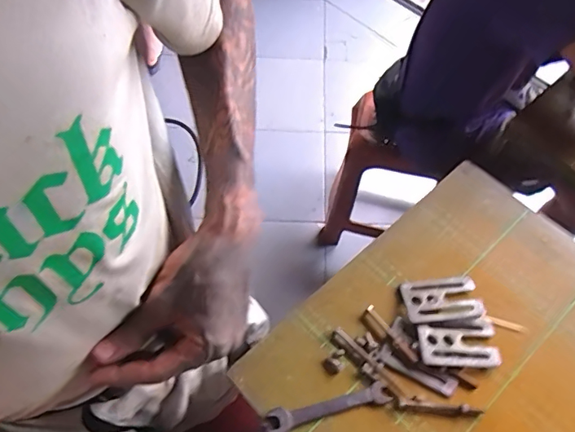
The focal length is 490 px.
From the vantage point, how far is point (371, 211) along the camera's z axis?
5.521ft

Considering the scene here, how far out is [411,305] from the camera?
530mm

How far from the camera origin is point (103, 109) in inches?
9.19

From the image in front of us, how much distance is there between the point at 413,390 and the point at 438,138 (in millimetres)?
754

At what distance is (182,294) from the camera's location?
350 millimetres

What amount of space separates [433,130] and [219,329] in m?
0.898

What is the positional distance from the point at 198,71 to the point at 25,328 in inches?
8.55

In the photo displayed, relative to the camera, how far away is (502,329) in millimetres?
524

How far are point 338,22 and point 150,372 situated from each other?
1.944 metres

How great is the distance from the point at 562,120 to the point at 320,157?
1129 mm

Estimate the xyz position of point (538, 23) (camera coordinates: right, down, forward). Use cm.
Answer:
(35.3, -27.1, 69.5)

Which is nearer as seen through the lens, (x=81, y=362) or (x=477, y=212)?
(x=81, y=362)

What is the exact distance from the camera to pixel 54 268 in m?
0.265

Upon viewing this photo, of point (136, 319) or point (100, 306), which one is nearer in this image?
point (100, 306)

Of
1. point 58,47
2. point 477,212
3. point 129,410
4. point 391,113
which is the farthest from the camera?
point 391,113

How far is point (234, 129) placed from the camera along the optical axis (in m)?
0.375

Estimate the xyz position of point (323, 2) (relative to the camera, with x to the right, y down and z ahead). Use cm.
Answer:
(15.1, -89.0, 206.6)

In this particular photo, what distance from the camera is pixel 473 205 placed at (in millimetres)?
600

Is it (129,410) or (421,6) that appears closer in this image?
(129,410)

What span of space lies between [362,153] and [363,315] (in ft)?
2.803

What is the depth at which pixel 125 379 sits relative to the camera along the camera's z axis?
357mm

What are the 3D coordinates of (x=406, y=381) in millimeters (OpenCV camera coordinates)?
(118, 164, 490)

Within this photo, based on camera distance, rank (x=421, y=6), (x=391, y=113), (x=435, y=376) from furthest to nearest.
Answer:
1. (x=421, y=6)
2. (x=391, y=113)
3. (x=435, y=376)
